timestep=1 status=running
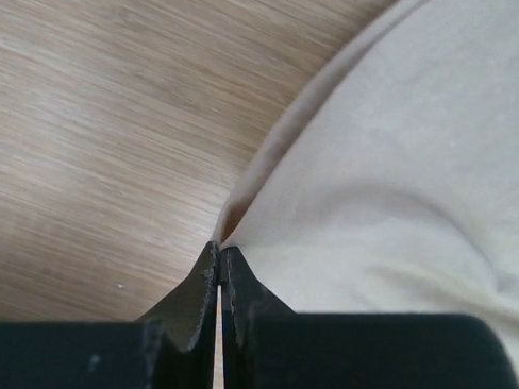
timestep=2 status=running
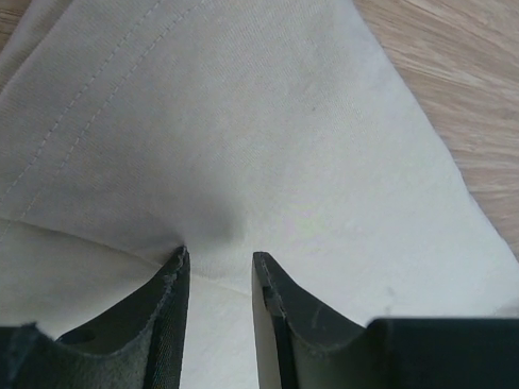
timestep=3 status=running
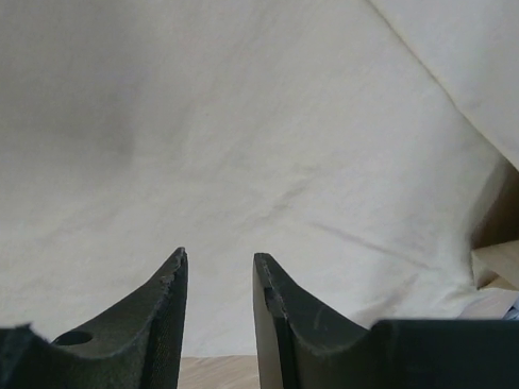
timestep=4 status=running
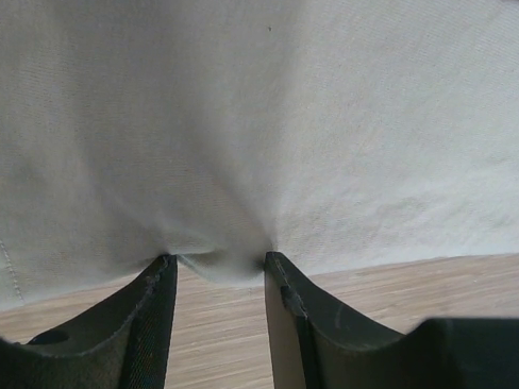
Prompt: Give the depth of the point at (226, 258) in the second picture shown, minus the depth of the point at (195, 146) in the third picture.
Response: -2.8 centimetres.

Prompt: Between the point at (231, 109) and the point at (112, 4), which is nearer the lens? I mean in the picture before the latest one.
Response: The point at (112, 4).

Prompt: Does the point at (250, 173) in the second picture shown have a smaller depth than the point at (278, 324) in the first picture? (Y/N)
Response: N.

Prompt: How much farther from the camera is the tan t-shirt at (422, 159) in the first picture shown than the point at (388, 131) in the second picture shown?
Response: 4.6 centimetres.

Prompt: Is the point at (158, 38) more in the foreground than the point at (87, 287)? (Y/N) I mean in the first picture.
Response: Y.

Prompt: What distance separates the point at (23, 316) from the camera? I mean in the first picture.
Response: 26.8 centimetres.

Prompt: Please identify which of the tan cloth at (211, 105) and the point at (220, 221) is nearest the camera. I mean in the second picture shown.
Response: The tan cloth at (211, 105).

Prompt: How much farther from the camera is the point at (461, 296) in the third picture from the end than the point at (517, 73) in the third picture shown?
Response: 6.2 centimetres.

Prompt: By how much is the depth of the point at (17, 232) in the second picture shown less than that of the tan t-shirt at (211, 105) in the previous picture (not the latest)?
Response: 7.6 centimetres.

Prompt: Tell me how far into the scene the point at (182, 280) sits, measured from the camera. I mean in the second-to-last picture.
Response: 11.9 centimetres.

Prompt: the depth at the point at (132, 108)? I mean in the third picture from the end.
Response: 11.4 centimetres.

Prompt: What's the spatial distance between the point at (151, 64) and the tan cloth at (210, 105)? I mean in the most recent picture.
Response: 1.9 centimetres.

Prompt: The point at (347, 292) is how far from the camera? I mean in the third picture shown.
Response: 35.7 centimetres.

